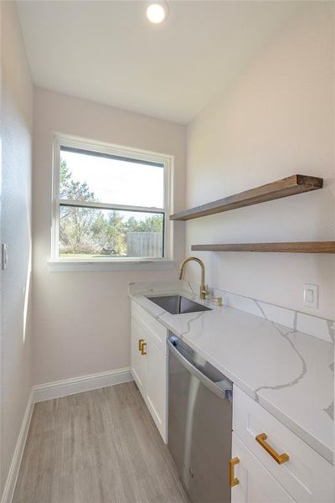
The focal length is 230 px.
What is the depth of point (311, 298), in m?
1.166
